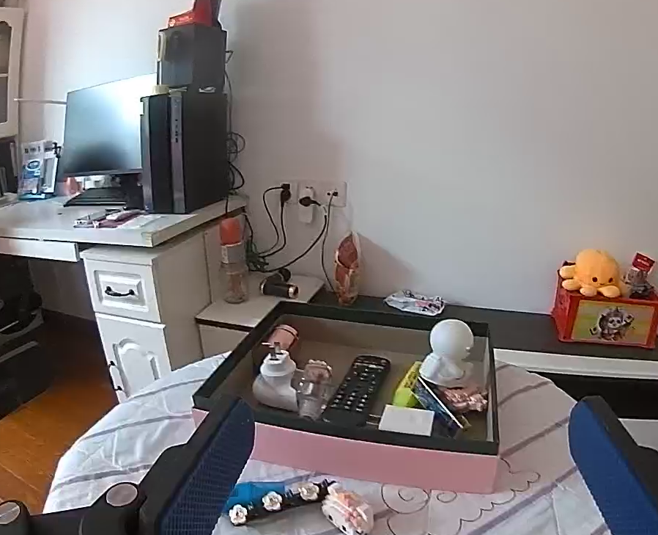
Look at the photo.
Q: How far would I have to move to get from point (406,45) to point (401,130) in a straight line? I need it in meters. Tell me briefly.
A: approx 0.28 m
Q: Could you tell me how far apart point (204,218) and point (319,108) really are? I need it in meters. Tell me briefly.
A: About 0.51 m, straight-line.
Q: Ranking point (655,385) and point (406,45) by distance from the camera, which comes out farther? Tell me briefly.
A: I'd go with point (406,45).
Q: Is point (656,13) at less than 2.5 m from the camera? Yes or no?
A: Yes
Q: depth of point (319,108)
I need it in meters. Tell me briefly.
A: 1.44 m or so.
